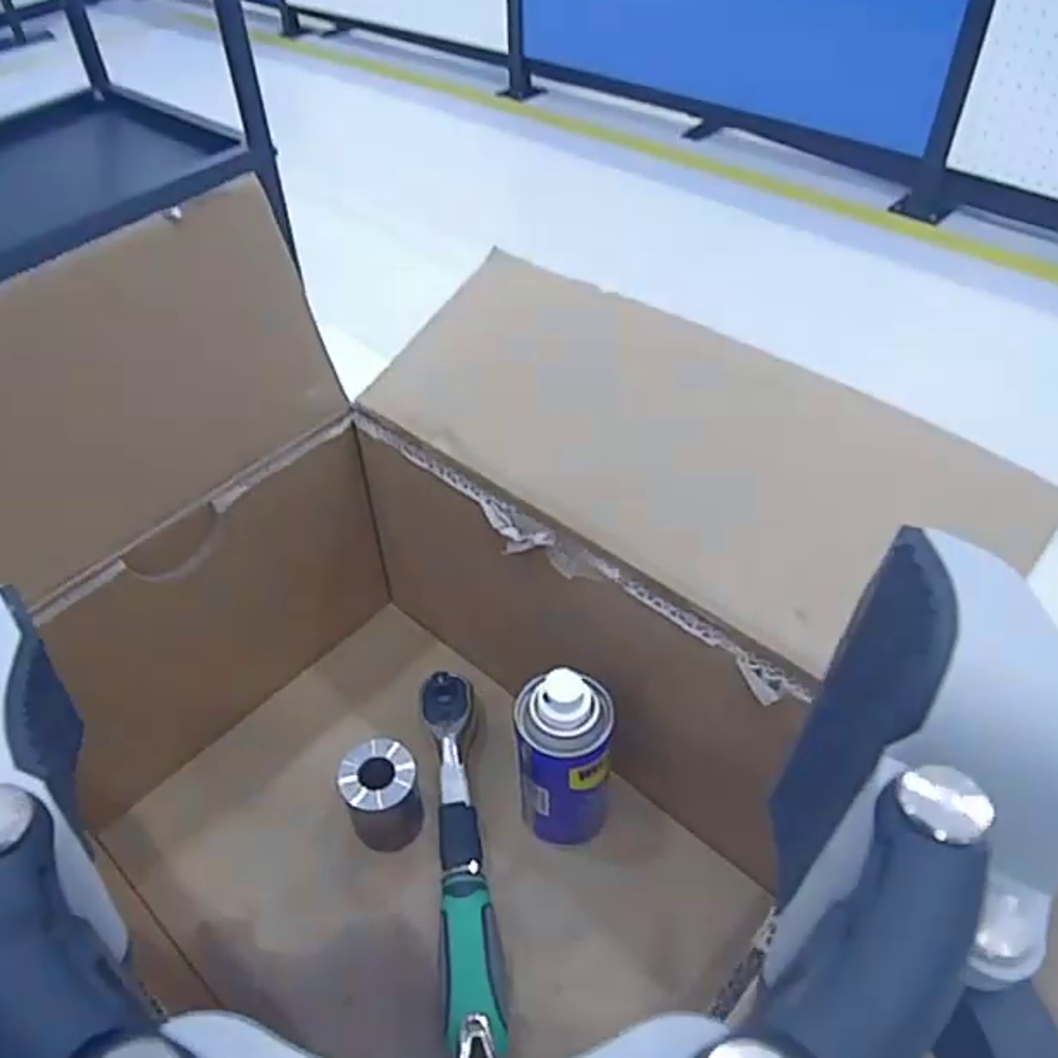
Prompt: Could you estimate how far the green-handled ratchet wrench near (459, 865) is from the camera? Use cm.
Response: 39.4cm

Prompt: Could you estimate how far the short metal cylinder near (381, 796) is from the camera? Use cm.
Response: 39.1cm

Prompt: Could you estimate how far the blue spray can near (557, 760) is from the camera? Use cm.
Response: 35.2cm

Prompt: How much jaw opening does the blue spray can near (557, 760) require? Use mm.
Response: 39mm

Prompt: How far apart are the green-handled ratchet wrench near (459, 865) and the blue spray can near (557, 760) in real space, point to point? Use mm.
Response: 88mm

